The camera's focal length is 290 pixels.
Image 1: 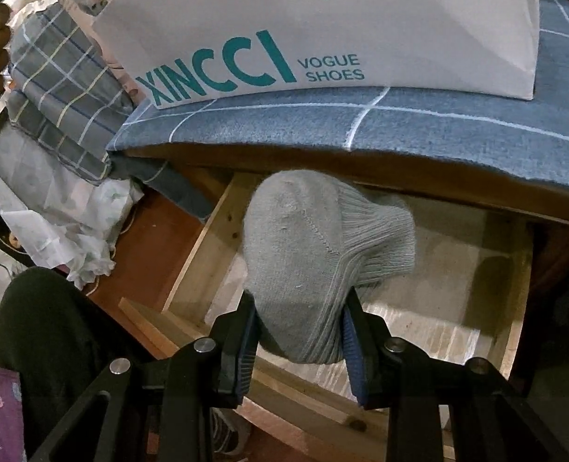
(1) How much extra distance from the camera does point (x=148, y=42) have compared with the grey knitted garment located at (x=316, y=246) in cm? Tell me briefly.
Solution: Around 5.1 cm, I think.
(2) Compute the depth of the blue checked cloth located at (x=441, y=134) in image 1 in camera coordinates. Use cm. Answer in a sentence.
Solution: I'd estimate 8.8 cm.
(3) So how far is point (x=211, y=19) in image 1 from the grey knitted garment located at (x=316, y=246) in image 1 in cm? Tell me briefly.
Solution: Best guess: 13.2 cm.
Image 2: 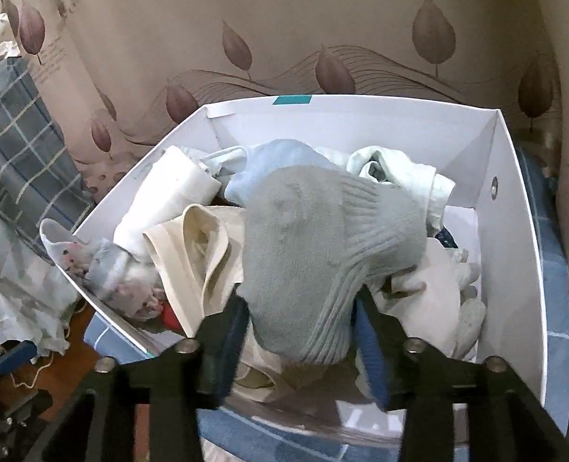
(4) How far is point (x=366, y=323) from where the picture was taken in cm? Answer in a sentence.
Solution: It's roughly 9.5 cm from the lens.
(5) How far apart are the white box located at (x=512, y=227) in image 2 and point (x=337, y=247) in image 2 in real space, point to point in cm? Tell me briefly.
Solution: Estimated: 11.4 cm.
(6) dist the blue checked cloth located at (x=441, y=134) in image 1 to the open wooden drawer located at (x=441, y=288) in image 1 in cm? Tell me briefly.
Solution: 23.1 cm
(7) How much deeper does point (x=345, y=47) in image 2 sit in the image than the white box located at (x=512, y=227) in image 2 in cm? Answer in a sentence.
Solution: That's about 18.2 cm.
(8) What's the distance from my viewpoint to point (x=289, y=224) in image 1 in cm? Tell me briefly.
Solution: About 10.5 cm from the camera.
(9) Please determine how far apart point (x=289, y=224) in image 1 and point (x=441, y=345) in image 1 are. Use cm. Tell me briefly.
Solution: About 23.7 cm, straight-line.
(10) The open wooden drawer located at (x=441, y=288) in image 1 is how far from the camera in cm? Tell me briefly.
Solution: About 26.7 cm.
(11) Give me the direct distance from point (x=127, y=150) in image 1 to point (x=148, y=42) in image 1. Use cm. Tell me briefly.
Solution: Looks like 11.5 cm.
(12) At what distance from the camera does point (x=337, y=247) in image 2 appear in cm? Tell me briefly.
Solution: Maybe 10.7 cm.
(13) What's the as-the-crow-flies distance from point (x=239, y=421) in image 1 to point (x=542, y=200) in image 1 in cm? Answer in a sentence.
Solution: It comes to 56.5 cm.
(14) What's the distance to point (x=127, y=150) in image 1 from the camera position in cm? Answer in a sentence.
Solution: That's 24.1 cm.
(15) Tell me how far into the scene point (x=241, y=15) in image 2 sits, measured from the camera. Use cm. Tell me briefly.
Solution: Roughly 32.1 cm from the viewpoint.
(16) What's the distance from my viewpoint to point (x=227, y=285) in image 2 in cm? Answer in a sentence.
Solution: Its depth is about 15.2 cm.
